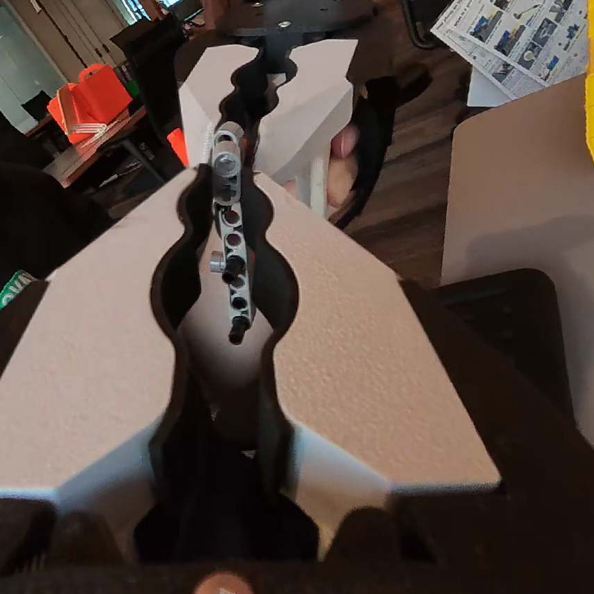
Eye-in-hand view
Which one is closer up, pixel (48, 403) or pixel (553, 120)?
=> pixel (48, 403)
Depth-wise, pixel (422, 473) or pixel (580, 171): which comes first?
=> pixel (422, 473)
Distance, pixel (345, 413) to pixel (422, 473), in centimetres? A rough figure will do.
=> 1 centimeter
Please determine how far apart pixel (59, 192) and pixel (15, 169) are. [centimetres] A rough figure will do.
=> 3 centimeters
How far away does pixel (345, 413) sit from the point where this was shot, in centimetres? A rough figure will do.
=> 8 centimeters
